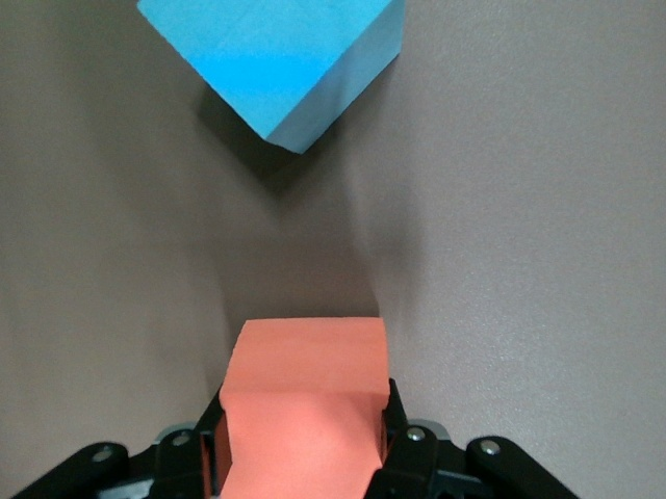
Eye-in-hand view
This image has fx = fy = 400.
Give me the range from the camera to the orange block at <307, 358>. Measure in metres. Round it.
Answer:
I'd estimate 0.15 metres.
Report the depth value at the blue block at <282, 62>. Measure in metres. Round it.
Answer:
0.12 metres.
Length of the straight line joining the blue block at <282, 62> and pixel <276, 247>? Measure in metres. Round it.
Answer:
My estimate is 0.09 metres.
Report the point-to-point distance between the orange block at <307, 358> and pixel <260, 243>. Measure in metres. Round it.
Answer:
Somewhere around 0.07 metres.
Is pixel <39, 48> nearer to the camera than pixel <282, 55>, or the other way round?
Answer:
Pixel <282, 55> is closest.
Estimate depth: pixel <523, 260>. Measure in metres. Round it.
Answer:
The camera is 0.18 metres from pixel <523, 260>.
Using depth, how far is pixel <523, 260> from pixel <406, 378>? Measure in metres. Round it.
Answer:
Around 0.08 metres, point to point.
